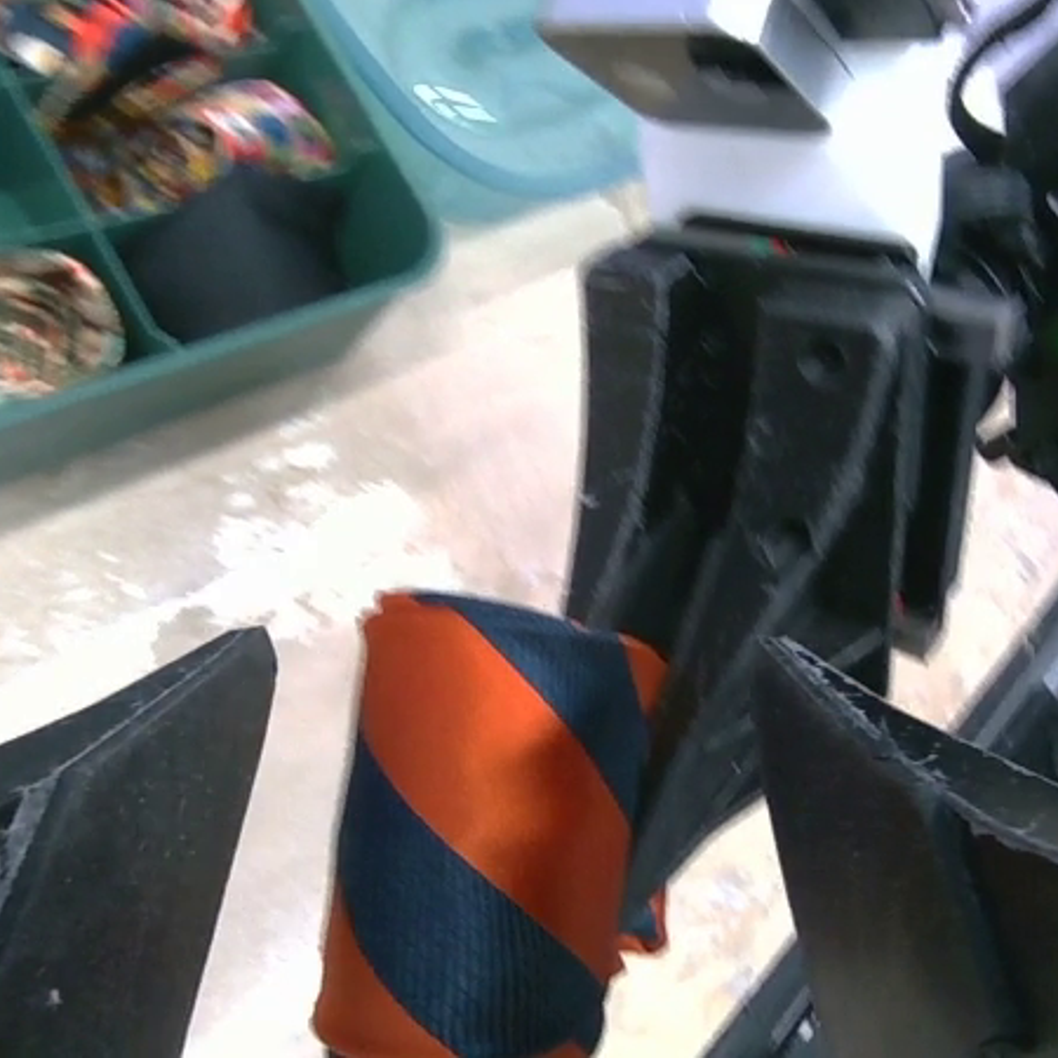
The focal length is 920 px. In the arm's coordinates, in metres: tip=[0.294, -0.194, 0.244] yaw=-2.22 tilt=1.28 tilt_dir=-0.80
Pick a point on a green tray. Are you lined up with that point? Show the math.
Green tray: at (144, 389)
Going straight down, the gripper lands at: (507, 652)
Gap right in the picture ≈ -0.059 m
Gap up in the picture ≈ 0.119 m
Picture right, in the arm's axes = (cos(yaw), sin(yaw)) = (cos(-2.22), sin(-2.22)) = (-0.605, -0.797)
Picture up, in the arm's axes = (-sin(yaw), cos(yaw)) = (0.797, -0.605)
Move = gap right × picture right + gap up × picture up = -0.059 × (-0.605, -0.797) + 0.119 × (0.797, -0.605) = (0.131, -0.025) m
Goal = tip + move = (0.294, -0.194) + (0.131, -0.025) = (0.425, -0.219) m
Length of the move = √(0.131² + (-0.025)²) = 0.133 m
Lined up (within 0.02 m)? 0.133 ≥ 0.02, so no
